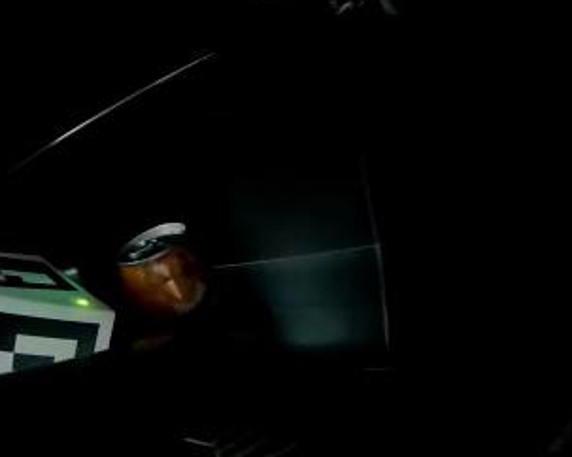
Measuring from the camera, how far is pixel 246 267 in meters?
0.37

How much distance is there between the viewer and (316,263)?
1.156 ft

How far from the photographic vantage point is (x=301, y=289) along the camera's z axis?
37.3 cm

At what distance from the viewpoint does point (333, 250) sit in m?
0.34

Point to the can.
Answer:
[161, 270]

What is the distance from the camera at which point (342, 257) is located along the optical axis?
34.5 cm

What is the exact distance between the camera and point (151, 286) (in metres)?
0.17

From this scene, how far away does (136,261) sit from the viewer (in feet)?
0.56
